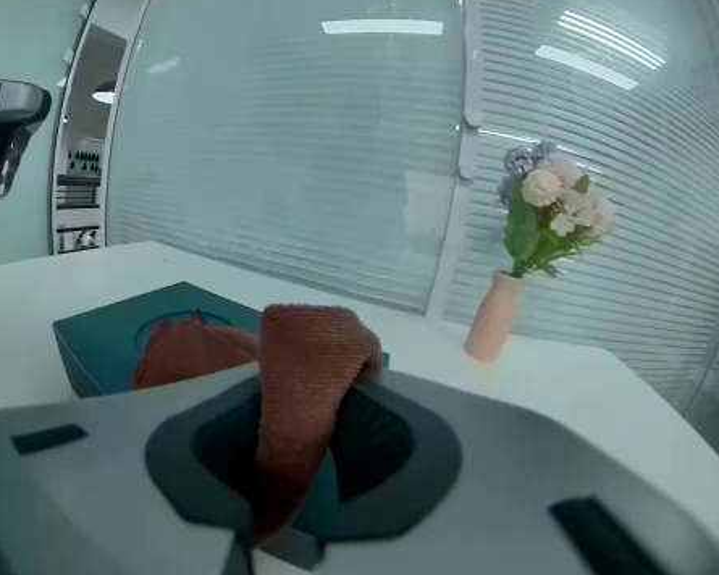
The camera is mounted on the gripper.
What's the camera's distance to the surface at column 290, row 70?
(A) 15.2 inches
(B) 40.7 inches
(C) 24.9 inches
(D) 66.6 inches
A

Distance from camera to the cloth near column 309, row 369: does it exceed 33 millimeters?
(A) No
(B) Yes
B

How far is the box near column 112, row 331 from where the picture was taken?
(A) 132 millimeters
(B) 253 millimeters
A

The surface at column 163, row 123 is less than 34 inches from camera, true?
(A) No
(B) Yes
B

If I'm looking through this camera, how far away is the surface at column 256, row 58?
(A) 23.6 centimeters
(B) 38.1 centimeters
B

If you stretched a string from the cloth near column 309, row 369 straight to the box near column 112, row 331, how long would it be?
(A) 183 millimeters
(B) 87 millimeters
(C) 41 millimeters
A

